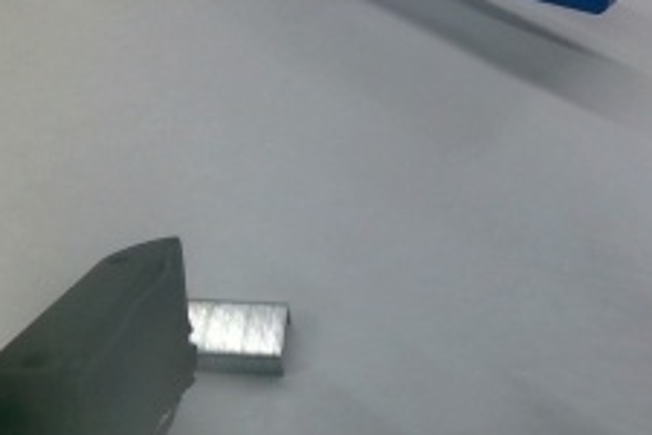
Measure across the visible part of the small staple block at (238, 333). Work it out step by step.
Physical span ≈ 1.4 cm
Edge pixels: (237, 371), (240, 302)
Span in the image = √((240 − 237)² + (371 − 302)²) = 69 px
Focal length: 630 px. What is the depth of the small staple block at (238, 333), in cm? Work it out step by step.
Distance from the camera = focal length × physical span ÷ span in the image = 630 × 1.4 ÷ 69 = 12.8 cm
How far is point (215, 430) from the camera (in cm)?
12.2
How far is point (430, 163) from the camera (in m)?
0.165
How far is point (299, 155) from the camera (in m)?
0.166
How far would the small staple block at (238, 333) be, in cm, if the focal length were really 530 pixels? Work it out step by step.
Distance from the camera = focal length × physical span ÷ span in the image = 530 × 1.4 ÷ 69 = 10.8 cm
